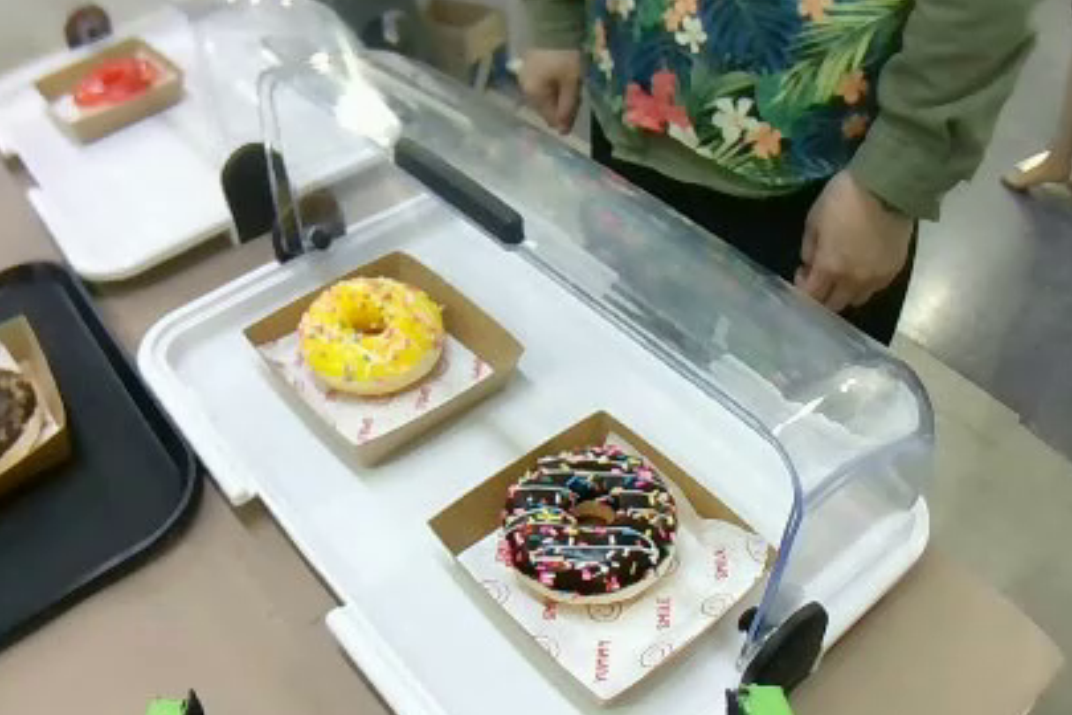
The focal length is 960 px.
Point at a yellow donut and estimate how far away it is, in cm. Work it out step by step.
Pixel: (371, 337)
Endpoints: (300, 337), (443, 337)
Size in pixels = 443 - 300 = 143 px
True size ≈ 9.2 cm
Distance = focal length * true size / size in pixels = 960 * 9.2 / 143 = 61.8 cm
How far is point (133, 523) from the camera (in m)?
0.550
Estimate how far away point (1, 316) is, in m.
0.689
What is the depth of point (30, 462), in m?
0.558
